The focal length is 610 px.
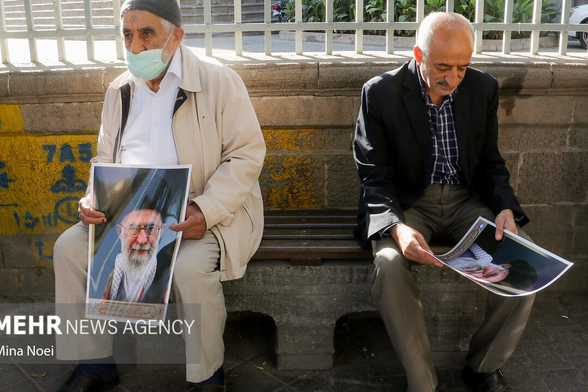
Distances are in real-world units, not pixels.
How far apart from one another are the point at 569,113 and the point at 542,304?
1.23 meters

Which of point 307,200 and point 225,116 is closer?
point 225,116

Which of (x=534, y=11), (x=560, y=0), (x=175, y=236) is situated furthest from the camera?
(x=560, y=0)

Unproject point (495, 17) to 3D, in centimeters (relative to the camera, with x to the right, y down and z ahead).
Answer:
(248, -220, 747)

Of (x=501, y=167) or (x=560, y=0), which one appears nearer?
(x=501, y=167)

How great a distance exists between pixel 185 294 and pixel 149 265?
0.69 feet

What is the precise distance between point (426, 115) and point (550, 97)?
1182mm

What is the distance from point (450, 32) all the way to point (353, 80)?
3.14ft

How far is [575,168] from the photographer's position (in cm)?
391

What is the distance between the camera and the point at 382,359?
328 centimetres

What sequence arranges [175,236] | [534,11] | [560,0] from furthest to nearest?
[560,0] > [534,11] > [175,236]

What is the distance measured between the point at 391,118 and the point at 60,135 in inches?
81.9

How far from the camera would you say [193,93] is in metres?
2.92

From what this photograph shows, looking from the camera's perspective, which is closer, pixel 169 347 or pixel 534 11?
pixel 169 347

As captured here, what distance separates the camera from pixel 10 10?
19.6 meters

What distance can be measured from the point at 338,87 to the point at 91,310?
6.22 feet

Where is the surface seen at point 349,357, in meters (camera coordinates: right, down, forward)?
(0.30, 0.88, 3.30)

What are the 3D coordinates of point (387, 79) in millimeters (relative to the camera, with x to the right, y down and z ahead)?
(476, -589, 3085)

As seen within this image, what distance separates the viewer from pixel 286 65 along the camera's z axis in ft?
12.0

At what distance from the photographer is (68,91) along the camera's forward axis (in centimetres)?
367

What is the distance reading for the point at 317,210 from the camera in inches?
151

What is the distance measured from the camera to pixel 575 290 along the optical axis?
13.4ft

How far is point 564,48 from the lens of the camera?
4.03 metres
